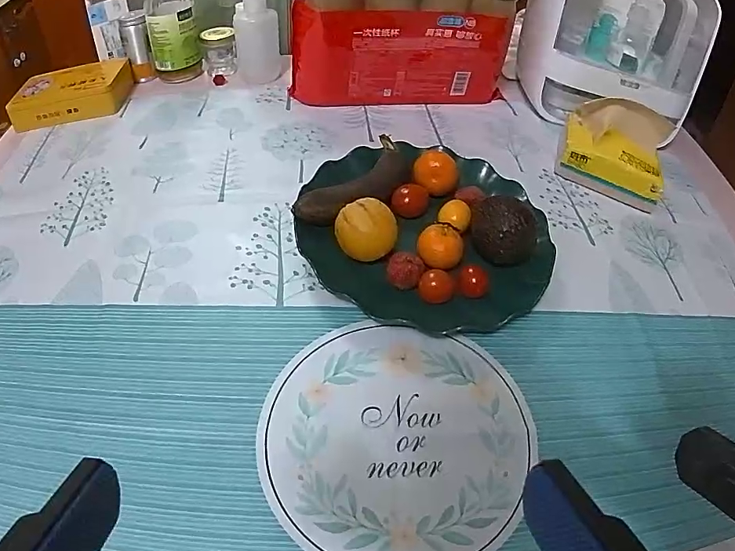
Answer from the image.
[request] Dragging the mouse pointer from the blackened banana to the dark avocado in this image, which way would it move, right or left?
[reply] Right
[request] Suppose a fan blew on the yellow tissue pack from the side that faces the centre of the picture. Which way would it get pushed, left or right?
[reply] Right
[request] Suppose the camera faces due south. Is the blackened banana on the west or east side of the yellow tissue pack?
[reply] East
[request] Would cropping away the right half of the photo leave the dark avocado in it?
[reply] No
